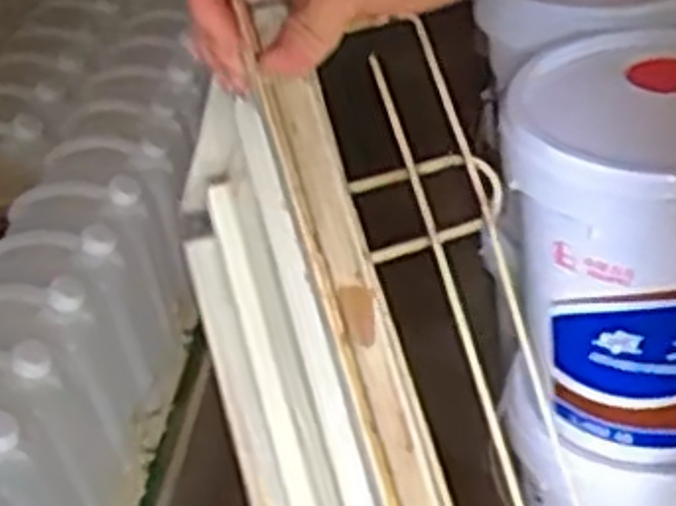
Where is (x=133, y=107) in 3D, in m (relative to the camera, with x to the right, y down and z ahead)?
(-0.334, -0.239, 1.901)

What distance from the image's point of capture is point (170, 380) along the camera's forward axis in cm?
169.8

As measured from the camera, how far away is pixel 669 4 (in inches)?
52.80

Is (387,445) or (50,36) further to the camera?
(50,36)

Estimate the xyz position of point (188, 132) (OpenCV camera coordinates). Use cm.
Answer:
(-24.3, -19.5, 188.4)

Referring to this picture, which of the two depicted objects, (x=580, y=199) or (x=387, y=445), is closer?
(x=387, y=445)

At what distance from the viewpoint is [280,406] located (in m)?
0.704

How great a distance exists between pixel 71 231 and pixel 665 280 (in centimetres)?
86.1

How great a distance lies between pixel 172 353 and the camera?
1714 millimetres

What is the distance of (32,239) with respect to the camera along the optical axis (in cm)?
158.6

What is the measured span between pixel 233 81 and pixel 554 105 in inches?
28.69

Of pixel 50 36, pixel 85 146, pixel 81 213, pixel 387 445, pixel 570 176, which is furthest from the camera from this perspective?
pixel 50 36

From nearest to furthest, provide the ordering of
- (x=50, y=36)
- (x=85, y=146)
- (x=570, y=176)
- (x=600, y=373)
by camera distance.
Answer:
(x=570, y=176) < (x=600, y=373) < (x=85, y=146) < (x=50, y=36)

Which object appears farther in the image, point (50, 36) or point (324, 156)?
point (50, 36)

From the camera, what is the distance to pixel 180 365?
5.660 feet

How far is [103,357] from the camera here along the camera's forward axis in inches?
58.98

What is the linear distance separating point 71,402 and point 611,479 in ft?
2.120

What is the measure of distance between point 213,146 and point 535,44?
673 mm

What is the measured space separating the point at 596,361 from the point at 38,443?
0.638 metres

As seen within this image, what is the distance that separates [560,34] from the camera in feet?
4.131

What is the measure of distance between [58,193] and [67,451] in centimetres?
44.8

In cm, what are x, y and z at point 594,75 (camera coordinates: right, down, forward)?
(26.7, -18.5, 118.4)

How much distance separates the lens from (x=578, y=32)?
4.089 ft
